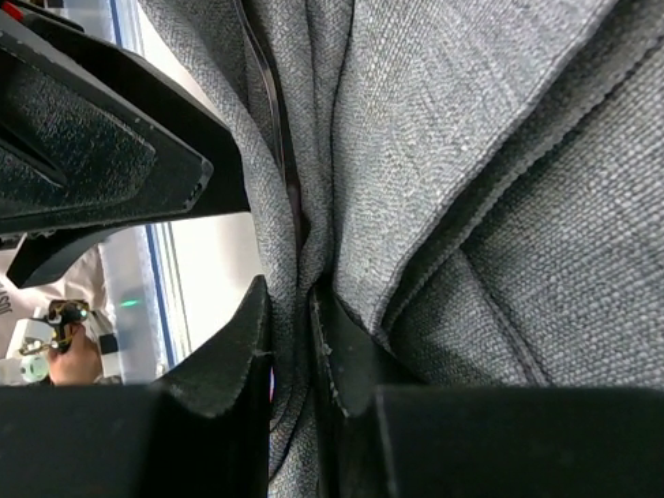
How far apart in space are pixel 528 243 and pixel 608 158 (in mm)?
19

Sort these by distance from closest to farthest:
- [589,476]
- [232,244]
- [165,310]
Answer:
[589,476], [232,244], [165,310]

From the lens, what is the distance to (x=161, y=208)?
12.5cm

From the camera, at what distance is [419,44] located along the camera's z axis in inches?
4.03

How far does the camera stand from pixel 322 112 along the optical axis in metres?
0.139

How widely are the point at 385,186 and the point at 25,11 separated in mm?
126

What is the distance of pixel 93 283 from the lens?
3.591ft

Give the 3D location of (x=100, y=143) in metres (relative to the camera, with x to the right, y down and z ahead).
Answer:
(-0.056, -0.025, 0.124)

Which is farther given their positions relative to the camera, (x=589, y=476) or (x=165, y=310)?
(x=165, y=310)

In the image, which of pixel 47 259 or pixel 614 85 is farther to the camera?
pixel 47 259

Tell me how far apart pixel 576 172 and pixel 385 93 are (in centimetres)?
4.9

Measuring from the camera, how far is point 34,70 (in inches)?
4.84

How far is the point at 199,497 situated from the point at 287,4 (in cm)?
11.5

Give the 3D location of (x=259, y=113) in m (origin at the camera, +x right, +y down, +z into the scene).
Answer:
(-0.020, -0.037, 0.144)

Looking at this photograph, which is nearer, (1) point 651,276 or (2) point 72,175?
(1) point 651,276

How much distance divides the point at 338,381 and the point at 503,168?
1.65 inches

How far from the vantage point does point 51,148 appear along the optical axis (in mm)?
126

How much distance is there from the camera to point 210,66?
13.6 centimetres

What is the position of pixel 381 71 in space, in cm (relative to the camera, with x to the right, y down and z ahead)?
(1.1, -3.8, 11.4)

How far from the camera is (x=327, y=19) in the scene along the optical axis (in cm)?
12.8

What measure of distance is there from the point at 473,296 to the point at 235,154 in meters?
0.103

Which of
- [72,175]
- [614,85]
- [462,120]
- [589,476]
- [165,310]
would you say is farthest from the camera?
[165,310]

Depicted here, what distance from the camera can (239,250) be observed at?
0.224 metres
